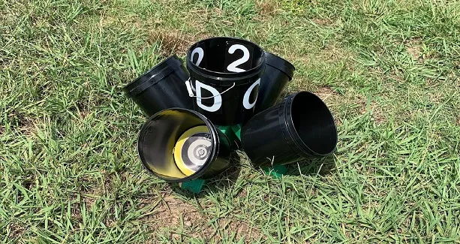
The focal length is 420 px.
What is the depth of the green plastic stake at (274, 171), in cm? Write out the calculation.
Endpoints: (265, 172), (287, 168)
True span ≈ 10.6 cm
Span in the image = √((287 − 265)² + (172 − 168)²) = 22 px
Distance = focal length × true span ÷ span in the image = 420 × 10.6 ÷ 22 = 202.4 cm
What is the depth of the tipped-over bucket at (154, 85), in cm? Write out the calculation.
Endpoints: (129, 97), (182, 61)
True span ≈ 30.9 cm
Span in the image = √((182 − 129)² + (97 − 61)²) = 64 px
Distance = focal length × true span ÷ span in the image = 420 × 30.9 ÷ 64 = 202.8 cm
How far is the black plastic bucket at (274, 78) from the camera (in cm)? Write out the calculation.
Endpoints: (266, 51), (255, 113)
True span ≈ 31.9 cm
Span in the image = √((266 − 255)² + (113 − 51)²) = 63 px
Distance = focal length × true span ÷ span in the image = 420 × 31.9 ÷ 63 = 212.7 cm
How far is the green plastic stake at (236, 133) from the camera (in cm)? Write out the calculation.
Endpoints: (231, 126), (240, 140)
True span ≈ 8.0 cm
Span in the image = √((240 − 231)² + (140 − 126)²) = 17 px
Distance = focal length × true span ÷ span in the image = 420 × 8.0 ÷ 17 = 197.6 cm
